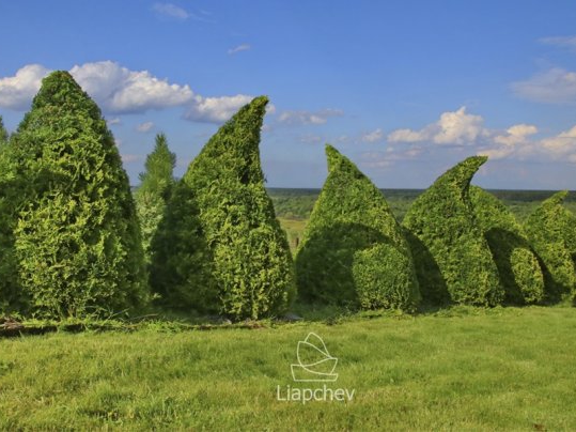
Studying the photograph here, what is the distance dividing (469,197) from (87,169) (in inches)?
416

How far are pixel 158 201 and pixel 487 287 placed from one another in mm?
8585

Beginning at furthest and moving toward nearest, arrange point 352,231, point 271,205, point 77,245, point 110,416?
point 352,231 → point 271,205 → point 77,245 → point 110,416

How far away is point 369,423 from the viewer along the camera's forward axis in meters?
4.61

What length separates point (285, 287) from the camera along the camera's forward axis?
29.9 ft

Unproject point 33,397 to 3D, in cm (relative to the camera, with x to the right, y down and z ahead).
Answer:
(-208, 149, 439)

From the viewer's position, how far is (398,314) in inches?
430

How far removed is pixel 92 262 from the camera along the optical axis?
283 inches

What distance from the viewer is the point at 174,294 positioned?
29.6 feet

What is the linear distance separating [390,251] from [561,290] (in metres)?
7.70

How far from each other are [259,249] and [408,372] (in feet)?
11.4

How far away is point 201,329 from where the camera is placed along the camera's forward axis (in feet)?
25.3

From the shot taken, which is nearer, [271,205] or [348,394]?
[348,394]

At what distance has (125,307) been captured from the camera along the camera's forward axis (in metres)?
7.51

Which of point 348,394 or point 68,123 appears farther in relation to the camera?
point 68,123

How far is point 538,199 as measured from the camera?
56162mm

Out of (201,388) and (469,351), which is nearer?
(201,388)

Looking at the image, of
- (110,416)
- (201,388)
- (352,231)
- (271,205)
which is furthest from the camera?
(352,231)

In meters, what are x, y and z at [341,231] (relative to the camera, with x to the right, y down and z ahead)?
(1.12, 0.33, 11.41)

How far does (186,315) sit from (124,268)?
1.74 meters

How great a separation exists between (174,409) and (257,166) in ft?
17.9

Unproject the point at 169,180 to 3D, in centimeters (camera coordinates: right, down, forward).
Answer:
(-328, -99, 1492)

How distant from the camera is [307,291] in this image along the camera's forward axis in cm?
1170
